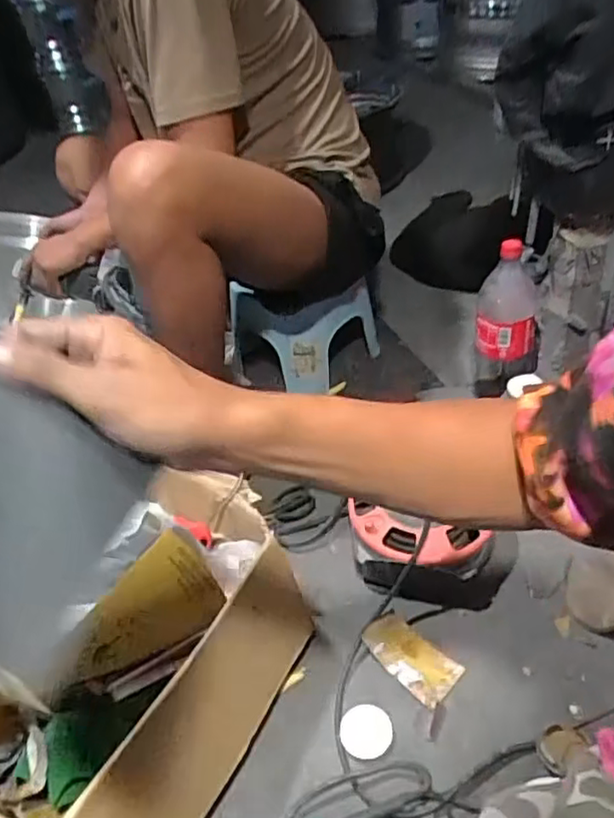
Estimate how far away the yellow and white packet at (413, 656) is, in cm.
79.8
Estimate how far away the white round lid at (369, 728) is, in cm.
73.3
